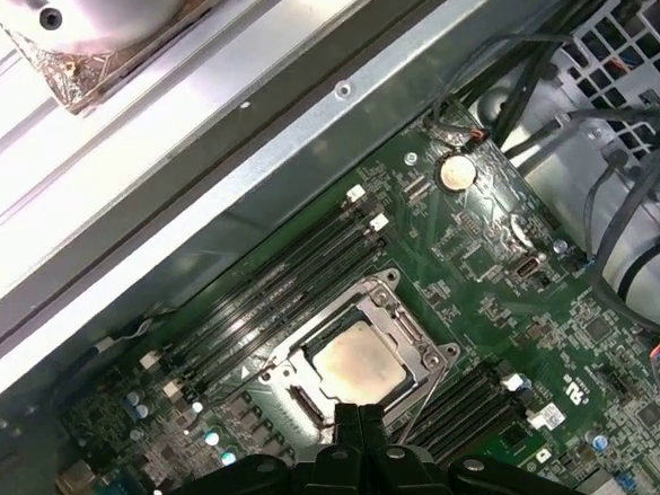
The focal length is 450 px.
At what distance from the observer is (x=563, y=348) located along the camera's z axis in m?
0.26

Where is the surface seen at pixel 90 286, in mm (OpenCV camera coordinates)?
(-61, 10, 114)

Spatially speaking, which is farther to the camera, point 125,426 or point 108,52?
point 108,52

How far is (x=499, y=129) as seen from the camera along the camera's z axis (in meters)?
0.27

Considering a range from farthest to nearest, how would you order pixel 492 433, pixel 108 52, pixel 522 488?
pixel 108 52 → pixel 492 433 → pixel 522 488

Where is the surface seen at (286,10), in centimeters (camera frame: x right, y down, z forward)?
(-2.8, -15.3, 29.0)

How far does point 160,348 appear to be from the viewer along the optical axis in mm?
252

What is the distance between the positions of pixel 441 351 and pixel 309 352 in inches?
3.00

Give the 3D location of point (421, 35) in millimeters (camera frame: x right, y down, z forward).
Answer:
(23, -54, 114)

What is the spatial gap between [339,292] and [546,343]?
0.12 metres

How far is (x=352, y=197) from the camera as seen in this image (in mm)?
245

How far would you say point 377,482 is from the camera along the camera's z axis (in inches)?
4.32

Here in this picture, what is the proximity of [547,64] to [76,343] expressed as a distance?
296mm

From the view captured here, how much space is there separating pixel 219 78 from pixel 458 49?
16.2 centimetres

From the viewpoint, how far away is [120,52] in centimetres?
28.3

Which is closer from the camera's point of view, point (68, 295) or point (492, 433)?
point (68, 295)

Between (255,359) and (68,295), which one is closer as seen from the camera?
(68,295)

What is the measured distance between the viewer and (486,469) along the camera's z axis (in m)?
0.11

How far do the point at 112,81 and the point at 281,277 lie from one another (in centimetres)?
16.9

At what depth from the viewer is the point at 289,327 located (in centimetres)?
26.1

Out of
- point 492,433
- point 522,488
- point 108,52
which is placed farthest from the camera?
point 108,52

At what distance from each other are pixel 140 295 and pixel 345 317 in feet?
0.37

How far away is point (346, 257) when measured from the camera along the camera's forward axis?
261 mm
